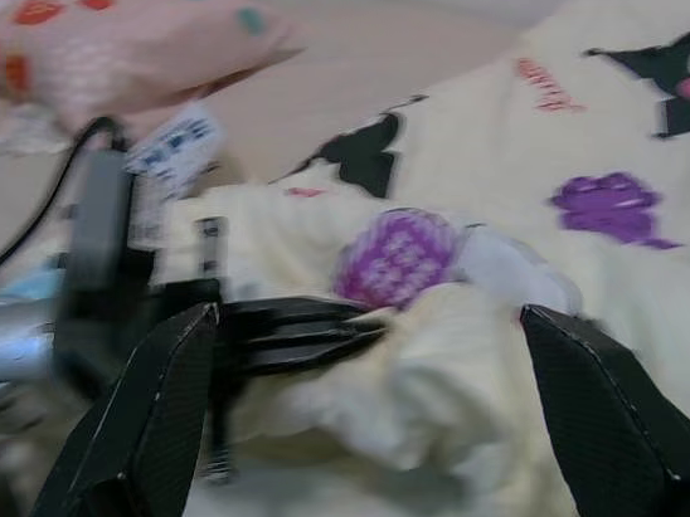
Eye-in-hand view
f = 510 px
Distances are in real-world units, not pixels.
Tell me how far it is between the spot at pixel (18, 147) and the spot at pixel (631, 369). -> 86.6cm
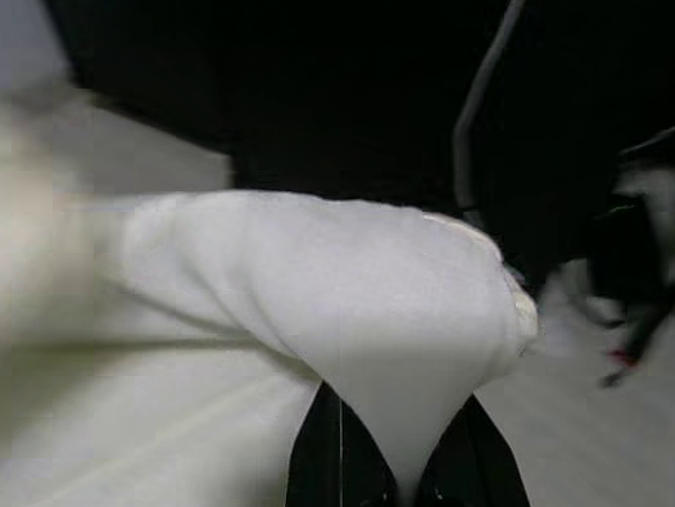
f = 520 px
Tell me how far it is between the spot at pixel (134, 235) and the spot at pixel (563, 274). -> 88.3cm
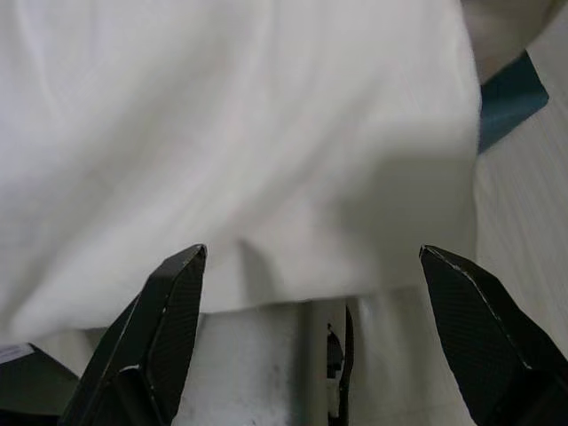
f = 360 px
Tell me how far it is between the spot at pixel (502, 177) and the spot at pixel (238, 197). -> 54.1cm
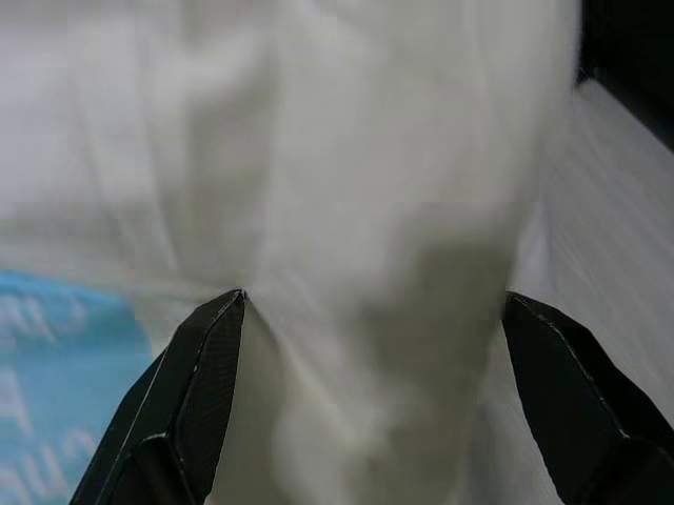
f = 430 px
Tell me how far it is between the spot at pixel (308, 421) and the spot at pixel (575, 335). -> 6.8cm
